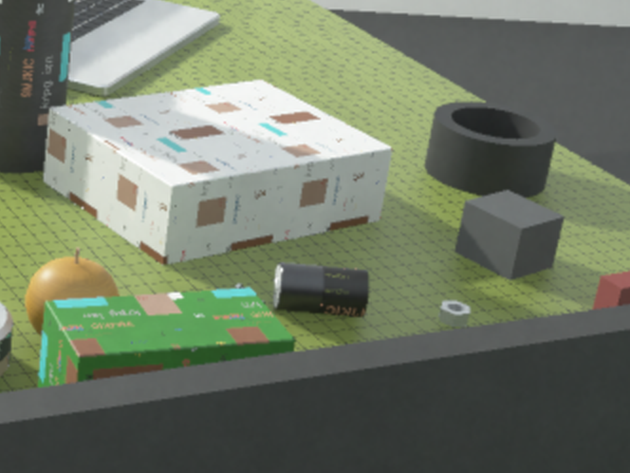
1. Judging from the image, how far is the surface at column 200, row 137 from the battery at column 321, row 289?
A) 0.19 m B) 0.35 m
A
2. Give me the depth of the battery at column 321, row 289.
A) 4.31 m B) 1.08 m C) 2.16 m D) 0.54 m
B
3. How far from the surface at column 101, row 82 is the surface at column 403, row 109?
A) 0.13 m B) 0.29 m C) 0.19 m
B
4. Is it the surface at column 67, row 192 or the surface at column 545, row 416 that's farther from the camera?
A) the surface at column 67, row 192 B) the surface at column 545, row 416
A
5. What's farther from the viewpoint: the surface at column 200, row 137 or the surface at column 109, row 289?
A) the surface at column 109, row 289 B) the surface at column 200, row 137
B
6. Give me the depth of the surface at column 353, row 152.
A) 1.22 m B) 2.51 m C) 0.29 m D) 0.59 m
A
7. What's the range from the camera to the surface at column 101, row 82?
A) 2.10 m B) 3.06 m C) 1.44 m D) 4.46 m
C
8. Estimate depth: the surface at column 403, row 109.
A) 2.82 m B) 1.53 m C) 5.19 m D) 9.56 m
B
